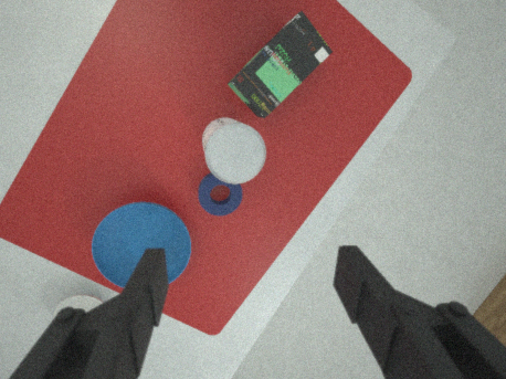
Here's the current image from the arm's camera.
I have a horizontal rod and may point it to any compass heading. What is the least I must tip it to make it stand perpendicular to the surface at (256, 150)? 88°
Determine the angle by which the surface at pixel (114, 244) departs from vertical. 56°
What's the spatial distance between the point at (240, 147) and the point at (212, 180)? 12.4 cm
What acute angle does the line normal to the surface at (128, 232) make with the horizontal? 89°
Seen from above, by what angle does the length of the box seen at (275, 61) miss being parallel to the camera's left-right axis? 43°
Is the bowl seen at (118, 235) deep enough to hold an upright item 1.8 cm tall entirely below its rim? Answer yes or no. Yes
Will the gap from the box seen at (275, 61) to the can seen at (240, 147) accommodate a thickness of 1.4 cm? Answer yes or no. Yes
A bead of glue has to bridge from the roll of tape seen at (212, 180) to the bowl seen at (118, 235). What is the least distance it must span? 3.4 cm
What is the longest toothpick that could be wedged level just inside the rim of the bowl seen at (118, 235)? 13.4 cm
